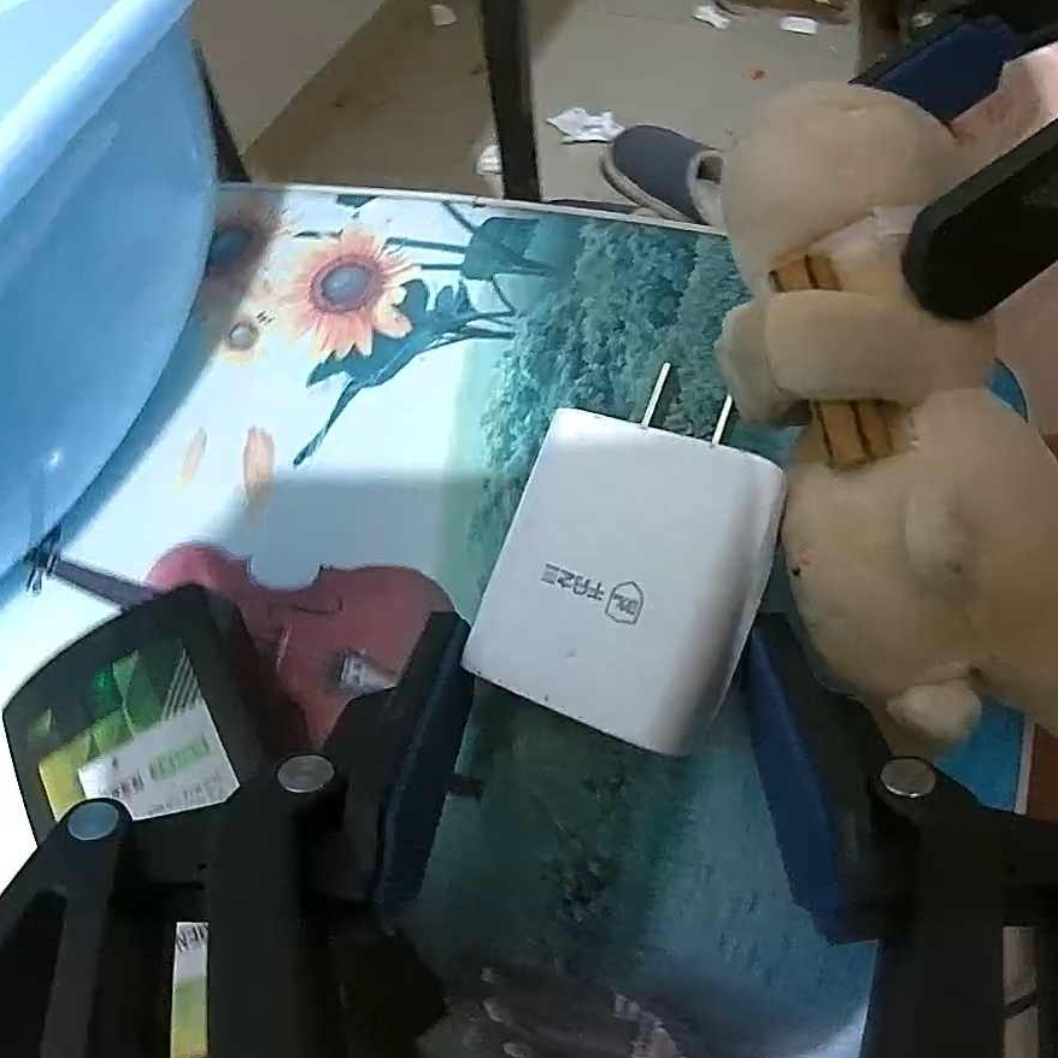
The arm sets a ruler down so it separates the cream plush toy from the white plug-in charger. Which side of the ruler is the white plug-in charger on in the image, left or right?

left

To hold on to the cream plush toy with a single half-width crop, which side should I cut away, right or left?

left

